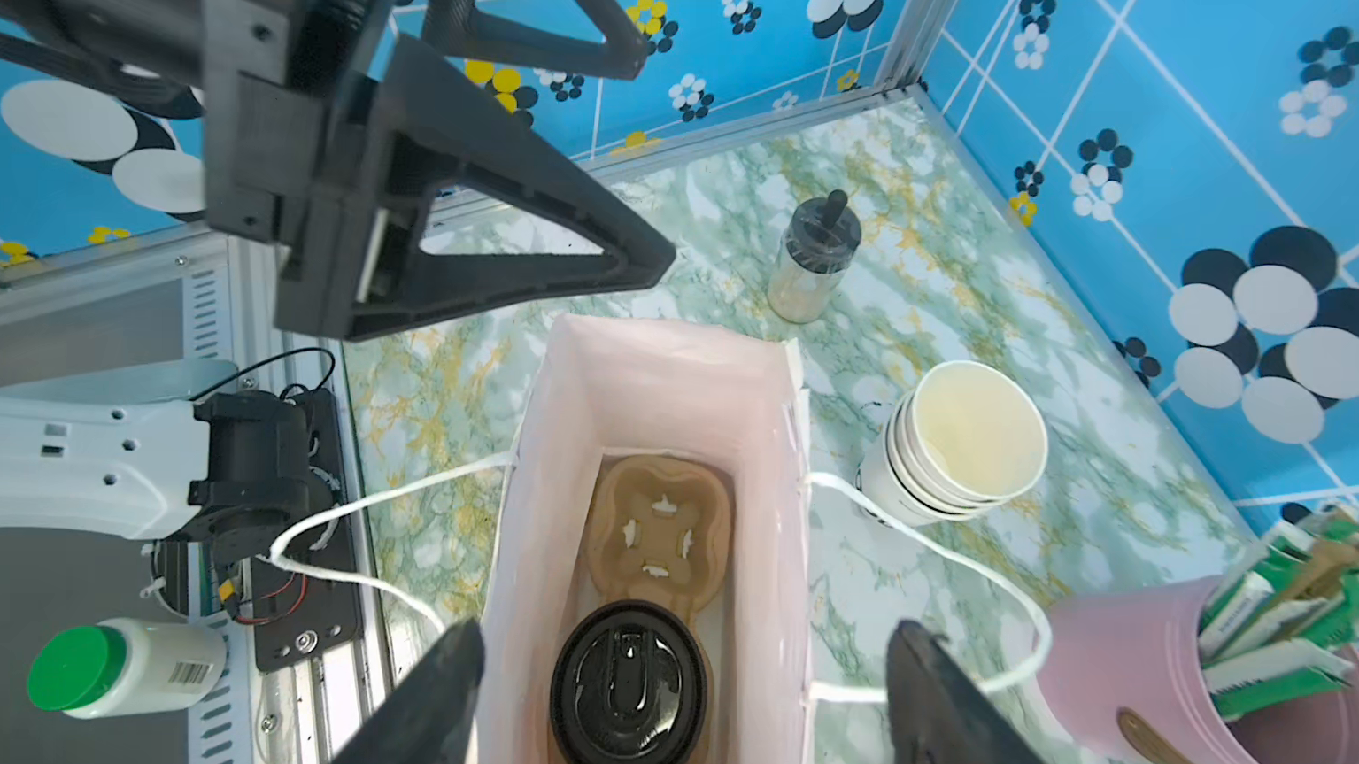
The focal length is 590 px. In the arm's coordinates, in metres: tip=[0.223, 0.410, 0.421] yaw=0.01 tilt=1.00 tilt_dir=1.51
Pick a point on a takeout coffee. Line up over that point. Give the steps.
Takeout coffee: at (628, 697)
Going straight down, the gripper lands at: (625, 675)
Gap right in the picture ≈ 0.001 m
Gap up in the picture ≈ -0.010 m
Picture right, in the arm's axes = (cos(yaw), sin(yaw)) = (cos(0.01), sin(0.01)) = (1.000, 0.010)
Picture up, in the arm's axes = (-sin(yaw), cos(yaw)) = (-0.010, 1.000)
Move = gap right * picture right + gap up * picture up = 0.001 * (1.000, 0.010) + (-0.010) * (-0.010, 1.000) = (0.001, -0.010) m
Goal = tip + move = (0.223, 0.410) + (0.001, -0.010) = (0.224, 0.400) m
Length of the move = sqrt(0.001^2 + (-0.010)^2) = 0.010 m
Already lined up (within 0.02 m)? 0.010 < 0.02, so yes
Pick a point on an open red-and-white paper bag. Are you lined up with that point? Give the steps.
Open red-and-white paper bag: at (656, 369)
Going straight down, the gripper lands at: (625, 675)
Gap right in the picture ≈ 0.010 m
Gap up in the picture ≈ 0.141 m
Picture right, in the arm's axes = (cos(yaw), sin(yaw)) = (cos(0.01), sin(0.01)) = (1.000, 0.010)
Picture up, in the arm's axes = (-sin(yaw), cos(yaw)) = (-0.010, 1.000)
Move = gap right * picture right + gap up * picture up = 0.010 * (1.000, 0.010) + 0.141 * (-0.010, 1.000) = (0.009, 0.141) m
Goal = tip + move = (0.223, 0.410) + (0.009, 0.141) = (0.232, 0.551) m
Length of the move = sqrt(0.009^2 + 0.141^2) = 0.141 m
Lined up (within 0.02 m)? 0.141 >= 0.02, so no
